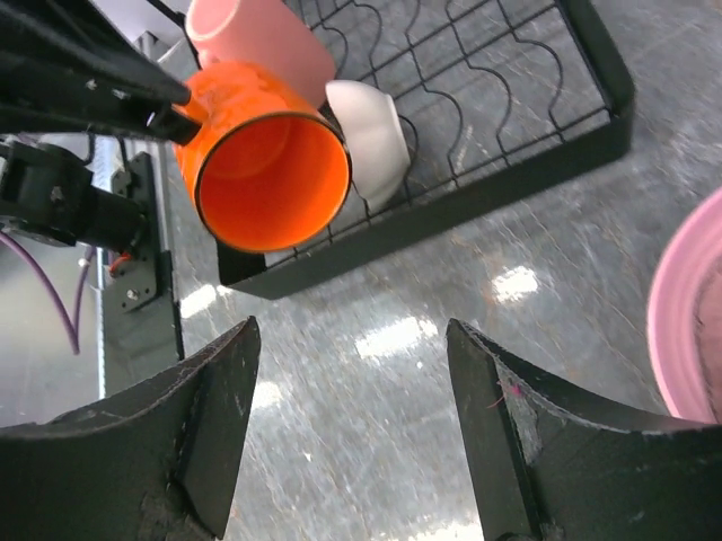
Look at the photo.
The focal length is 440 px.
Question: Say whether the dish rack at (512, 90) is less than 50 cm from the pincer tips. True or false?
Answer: true

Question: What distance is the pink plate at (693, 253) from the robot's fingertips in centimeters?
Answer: 19.5 cm

